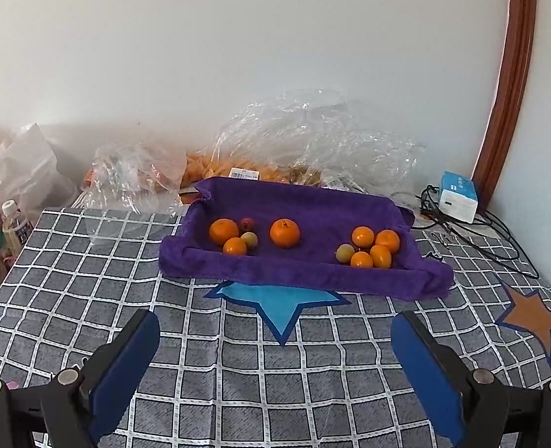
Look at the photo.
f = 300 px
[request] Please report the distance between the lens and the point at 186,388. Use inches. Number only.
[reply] 9.6
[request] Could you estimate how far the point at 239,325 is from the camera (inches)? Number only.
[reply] 12.7
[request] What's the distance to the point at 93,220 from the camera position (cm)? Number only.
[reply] 42.2
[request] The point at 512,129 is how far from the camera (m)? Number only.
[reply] 0.579
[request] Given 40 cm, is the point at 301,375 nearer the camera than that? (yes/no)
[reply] yes
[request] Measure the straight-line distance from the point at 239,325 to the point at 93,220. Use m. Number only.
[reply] 0.295
